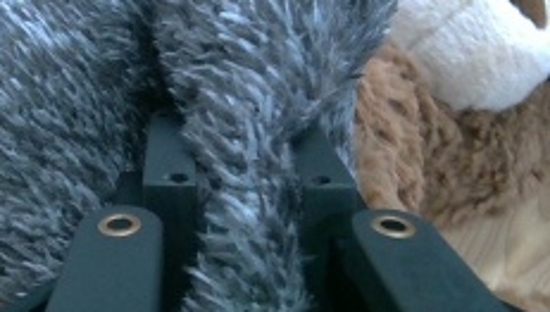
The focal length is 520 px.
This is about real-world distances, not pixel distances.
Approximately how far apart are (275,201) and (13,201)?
2.11 inches

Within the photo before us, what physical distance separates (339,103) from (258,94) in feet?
0.082

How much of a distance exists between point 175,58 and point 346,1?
0.035 meters

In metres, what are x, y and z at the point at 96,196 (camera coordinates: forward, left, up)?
(0.106, 0.038, -0.009)

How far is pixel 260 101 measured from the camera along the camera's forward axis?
91 millimetres

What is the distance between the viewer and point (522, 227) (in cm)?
28.7

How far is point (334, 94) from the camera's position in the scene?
0.106m

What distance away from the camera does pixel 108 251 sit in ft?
0.225

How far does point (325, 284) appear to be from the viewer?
0.088 meters

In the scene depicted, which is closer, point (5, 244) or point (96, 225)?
point (96, 225)

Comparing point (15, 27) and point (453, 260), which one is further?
point (15, 27)

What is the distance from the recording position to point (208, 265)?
0.272 ft

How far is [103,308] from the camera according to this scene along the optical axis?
2.28 inches

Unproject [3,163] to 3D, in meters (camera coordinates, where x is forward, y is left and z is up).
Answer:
(0.096, 0.054, -0.001)

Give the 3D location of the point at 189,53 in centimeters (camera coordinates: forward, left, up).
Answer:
(9.3, 1.6, 1.9)

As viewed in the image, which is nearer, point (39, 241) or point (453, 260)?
point (453, 260)

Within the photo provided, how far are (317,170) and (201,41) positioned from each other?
31mm

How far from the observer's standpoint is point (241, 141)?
0.291ft

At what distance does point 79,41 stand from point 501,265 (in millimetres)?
230

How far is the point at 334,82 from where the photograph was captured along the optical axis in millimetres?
103
